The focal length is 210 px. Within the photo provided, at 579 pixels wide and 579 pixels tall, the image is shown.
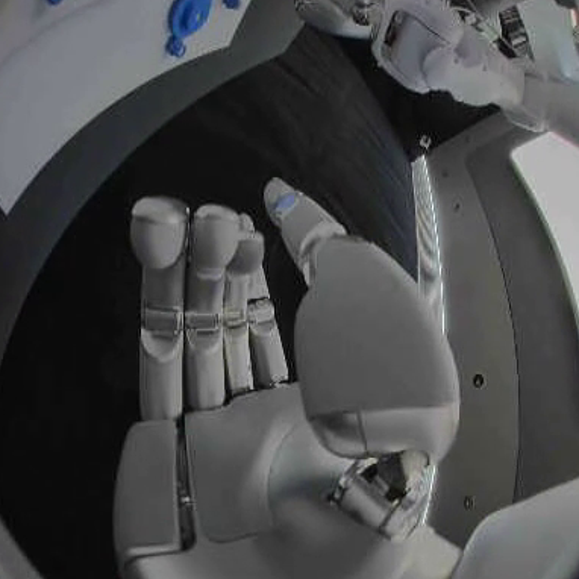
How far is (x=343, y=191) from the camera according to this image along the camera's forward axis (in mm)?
1121

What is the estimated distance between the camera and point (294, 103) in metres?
1.019

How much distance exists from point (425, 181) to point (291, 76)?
2.058 meters

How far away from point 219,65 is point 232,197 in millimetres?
416

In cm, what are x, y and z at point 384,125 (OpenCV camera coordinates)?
(115.4, -156.8, 198.2)

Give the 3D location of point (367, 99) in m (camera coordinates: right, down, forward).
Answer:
(0.922, -1.757, 1.859)

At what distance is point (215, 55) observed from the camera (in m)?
0.256

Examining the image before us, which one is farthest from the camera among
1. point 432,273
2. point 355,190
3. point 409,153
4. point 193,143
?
point 409,153

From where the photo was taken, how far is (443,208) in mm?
1811

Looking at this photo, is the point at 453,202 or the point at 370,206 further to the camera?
the point at 453,202

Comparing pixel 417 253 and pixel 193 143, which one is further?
pixel 417 253

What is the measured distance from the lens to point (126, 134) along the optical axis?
0.204m

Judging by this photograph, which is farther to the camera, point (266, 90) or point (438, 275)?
point (438, 275)

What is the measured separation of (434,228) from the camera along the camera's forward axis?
1.838 m

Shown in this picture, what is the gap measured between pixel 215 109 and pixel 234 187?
321mm

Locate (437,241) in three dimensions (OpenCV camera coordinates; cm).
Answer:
(154.8, -37.3, 178.4)

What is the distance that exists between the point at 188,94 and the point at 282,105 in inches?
34.05

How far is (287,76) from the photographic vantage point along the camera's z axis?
1.037 meters

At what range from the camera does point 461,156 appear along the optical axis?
170.5 centimetres

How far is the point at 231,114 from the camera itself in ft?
2.434

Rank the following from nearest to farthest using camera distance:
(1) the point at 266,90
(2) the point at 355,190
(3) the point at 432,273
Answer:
1. (1) the point at 266,90
2. (2) the point at 355,190
3. (3) the point at 432,273

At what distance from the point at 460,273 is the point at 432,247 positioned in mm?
366

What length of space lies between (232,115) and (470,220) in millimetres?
2138
